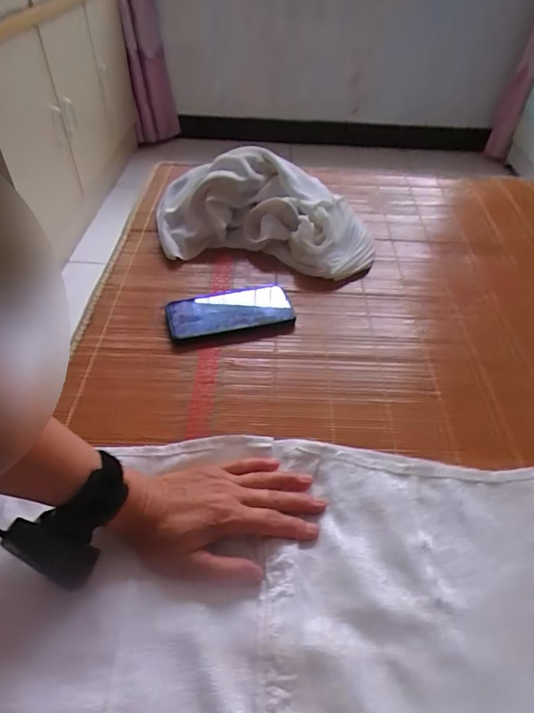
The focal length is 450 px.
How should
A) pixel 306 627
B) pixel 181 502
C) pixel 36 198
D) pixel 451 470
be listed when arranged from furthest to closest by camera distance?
1. pixel 36 198
2. pixel 451 470
3. pixel 181 502
4. pixel 306 627

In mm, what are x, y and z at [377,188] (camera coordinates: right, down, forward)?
(218, -331, 895)

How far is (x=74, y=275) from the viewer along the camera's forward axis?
1.647 m

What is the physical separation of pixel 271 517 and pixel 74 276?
150.0 cm

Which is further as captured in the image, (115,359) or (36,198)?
(36,198)

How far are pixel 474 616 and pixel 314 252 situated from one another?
1.578 feet

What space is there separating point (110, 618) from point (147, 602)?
0.029 m

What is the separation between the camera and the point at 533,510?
1.352 ft

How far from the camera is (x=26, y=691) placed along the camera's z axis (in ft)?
1.028

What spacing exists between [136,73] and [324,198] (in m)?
1.724

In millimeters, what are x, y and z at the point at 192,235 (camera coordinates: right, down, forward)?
(-113, -185, 695)

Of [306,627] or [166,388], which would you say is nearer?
[306,627]

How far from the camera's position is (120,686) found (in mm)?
317

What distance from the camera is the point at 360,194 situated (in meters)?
0.872

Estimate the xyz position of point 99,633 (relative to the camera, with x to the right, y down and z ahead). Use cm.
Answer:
(-12.5, 20.7, 34.0)

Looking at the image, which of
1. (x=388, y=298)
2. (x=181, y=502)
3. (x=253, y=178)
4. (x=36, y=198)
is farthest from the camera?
(x=36, y=198)

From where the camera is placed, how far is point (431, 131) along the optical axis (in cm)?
240.0

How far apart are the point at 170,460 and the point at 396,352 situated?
31.0cm

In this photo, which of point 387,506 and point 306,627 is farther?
point 387,506

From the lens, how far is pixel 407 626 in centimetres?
35.0

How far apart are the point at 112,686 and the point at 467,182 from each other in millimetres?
986

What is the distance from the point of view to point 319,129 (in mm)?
2103

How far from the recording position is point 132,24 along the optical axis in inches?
69.94
